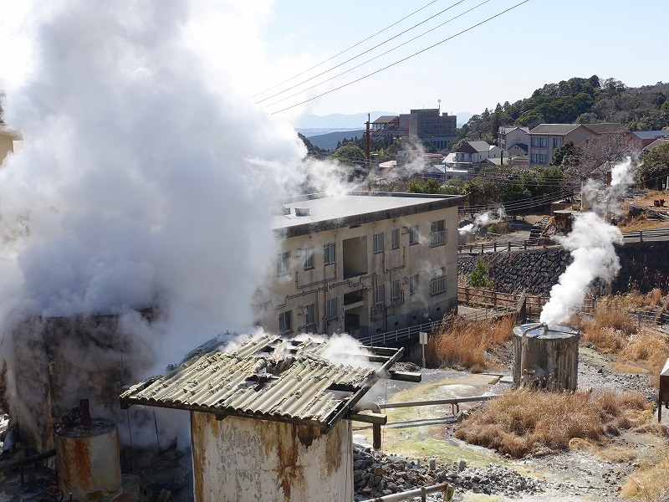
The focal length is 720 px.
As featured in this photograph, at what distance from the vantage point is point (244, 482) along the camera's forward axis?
883 cm

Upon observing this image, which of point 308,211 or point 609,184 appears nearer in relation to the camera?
point 308,211

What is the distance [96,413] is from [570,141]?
6042cm

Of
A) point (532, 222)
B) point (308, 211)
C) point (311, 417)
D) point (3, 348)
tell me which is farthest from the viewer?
point (532, 222)

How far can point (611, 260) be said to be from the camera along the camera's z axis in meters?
34.8

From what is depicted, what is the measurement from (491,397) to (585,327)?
35.1 feet

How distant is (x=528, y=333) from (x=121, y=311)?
1085 centimetres

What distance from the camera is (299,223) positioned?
2252 centimetres

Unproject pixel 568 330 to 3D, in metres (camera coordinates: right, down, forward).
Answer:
(6.16, 2.10, 19.09)

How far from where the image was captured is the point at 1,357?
1323 centimetres

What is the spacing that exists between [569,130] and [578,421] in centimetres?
6323

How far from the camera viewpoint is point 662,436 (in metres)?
15.7

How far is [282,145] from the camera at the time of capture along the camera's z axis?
61.3 feet

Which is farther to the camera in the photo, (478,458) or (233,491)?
(478,458)

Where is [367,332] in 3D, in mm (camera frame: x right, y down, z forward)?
(1193, 2944, 26172)

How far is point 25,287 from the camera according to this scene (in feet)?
43.3

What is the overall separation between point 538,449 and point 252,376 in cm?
825

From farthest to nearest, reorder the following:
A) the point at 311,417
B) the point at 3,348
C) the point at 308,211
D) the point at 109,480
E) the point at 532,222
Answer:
the point at 532,222 → the point at 308,211 → the point at 3,348 → the point at 109,480 → the point at 311,417

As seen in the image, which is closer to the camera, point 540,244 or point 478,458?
point 478,458

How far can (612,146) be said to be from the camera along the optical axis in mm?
58312

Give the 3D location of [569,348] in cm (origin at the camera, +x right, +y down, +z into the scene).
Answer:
(594, 247, 1836)

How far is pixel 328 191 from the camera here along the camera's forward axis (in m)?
33.2

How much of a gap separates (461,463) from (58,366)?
7520 millimetres
